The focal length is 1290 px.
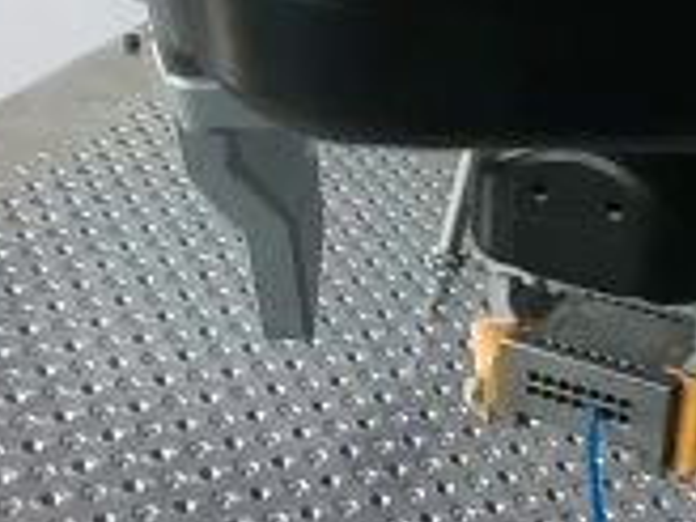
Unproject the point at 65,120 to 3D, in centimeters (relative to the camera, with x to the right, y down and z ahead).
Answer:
(-14.8, -7.4, 69.2)

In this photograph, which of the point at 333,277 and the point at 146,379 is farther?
the point at 333,277

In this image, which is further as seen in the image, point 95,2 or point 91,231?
point 95,2

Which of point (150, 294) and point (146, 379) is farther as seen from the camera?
point (150, 294)

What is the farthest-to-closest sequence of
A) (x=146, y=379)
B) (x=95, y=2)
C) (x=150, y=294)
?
(x=95, y=2) → (x=150, y=294) → (x=146, y=379)

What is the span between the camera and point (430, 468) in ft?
1.660

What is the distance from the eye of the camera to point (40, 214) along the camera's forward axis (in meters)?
0.607

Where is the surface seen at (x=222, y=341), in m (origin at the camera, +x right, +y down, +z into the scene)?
(-0.052, 0.034, 0.549)

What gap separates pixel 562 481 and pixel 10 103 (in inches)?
14.32

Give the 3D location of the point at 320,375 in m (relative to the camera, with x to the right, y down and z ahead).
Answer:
(-0.011, 0.048, 0.540)

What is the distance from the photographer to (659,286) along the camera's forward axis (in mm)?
295

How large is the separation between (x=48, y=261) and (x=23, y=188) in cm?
6.3

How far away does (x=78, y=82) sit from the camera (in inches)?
28.90

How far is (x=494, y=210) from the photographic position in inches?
12.41

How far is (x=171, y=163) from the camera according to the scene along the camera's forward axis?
2.212 feet

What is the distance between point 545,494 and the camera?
1.645ft

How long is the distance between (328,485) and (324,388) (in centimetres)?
5.7

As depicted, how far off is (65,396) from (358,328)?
136mm

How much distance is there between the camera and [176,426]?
1.632ft

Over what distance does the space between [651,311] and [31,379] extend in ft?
0.865

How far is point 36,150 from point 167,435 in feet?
0.737

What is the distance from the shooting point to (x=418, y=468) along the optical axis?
1.645ft

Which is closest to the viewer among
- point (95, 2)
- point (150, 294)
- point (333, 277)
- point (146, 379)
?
point (146, 379)
